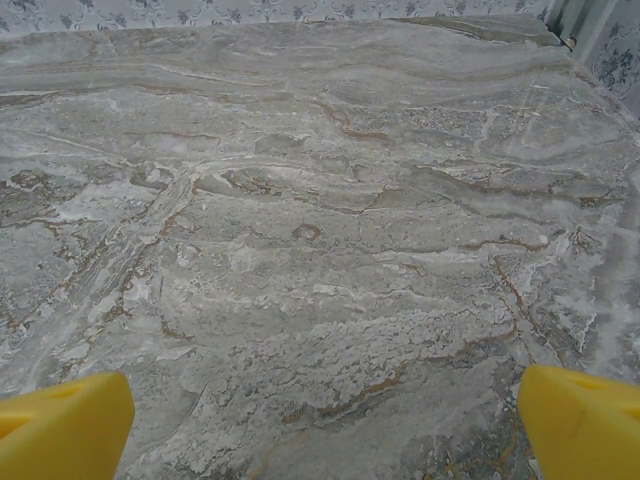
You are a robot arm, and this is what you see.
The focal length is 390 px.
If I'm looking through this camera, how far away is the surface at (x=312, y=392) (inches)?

6.1 inches.

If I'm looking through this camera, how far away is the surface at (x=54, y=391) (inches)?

3.2 inches.

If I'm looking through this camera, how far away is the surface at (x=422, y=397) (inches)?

6.1 inches.

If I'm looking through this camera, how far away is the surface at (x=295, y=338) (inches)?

6.7 inches.

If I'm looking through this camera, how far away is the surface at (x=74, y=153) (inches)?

9.9 inches.

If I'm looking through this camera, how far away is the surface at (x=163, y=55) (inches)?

13.1 inches.

